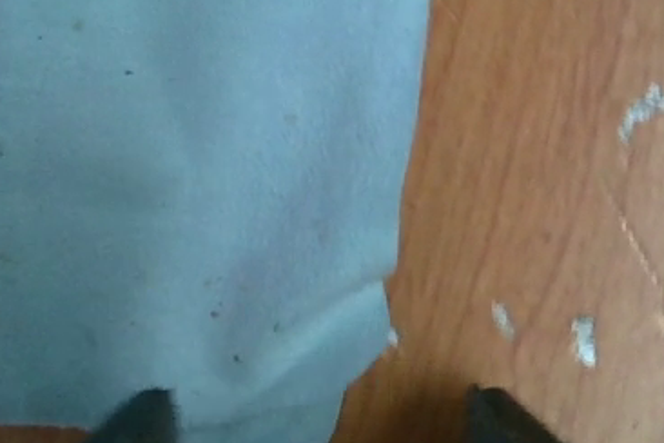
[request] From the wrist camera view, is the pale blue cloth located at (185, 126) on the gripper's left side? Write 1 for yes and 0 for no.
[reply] 1
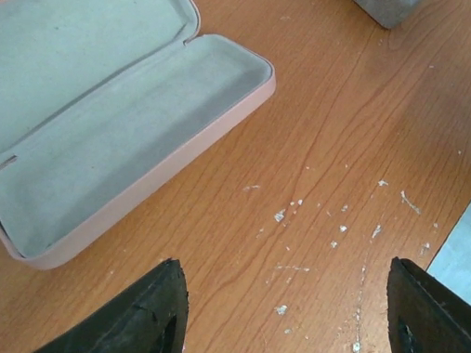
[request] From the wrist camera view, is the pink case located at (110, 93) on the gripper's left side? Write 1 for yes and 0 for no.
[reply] 1
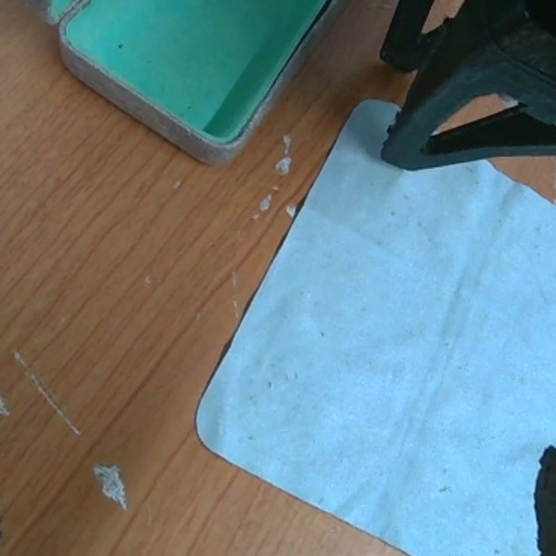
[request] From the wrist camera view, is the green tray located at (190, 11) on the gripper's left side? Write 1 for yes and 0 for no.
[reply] 1
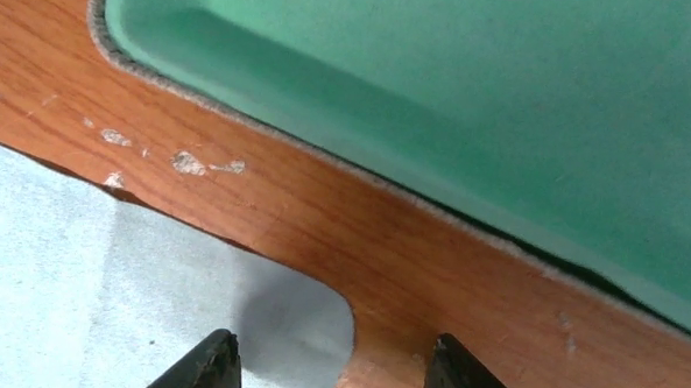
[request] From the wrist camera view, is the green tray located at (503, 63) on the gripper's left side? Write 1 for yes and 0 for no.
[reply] 0
